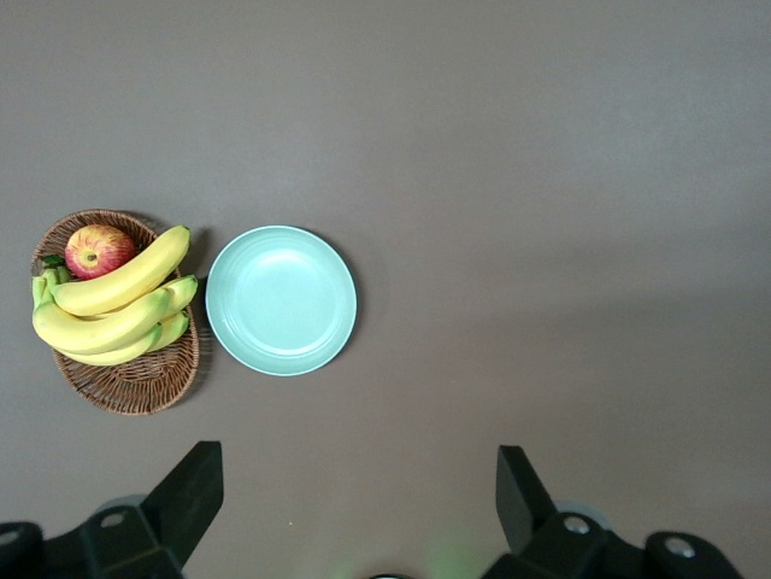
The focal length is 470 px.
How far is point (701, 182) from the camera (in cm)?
57.7
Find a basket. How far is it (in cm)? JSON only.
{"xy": [140, 386], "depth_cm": 64.6}
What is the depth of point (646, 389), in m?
0.627
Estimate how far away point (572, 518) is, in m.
0.106
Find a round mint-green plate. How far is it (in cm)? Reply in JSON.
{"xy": [280, 286], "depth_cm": 62.2}
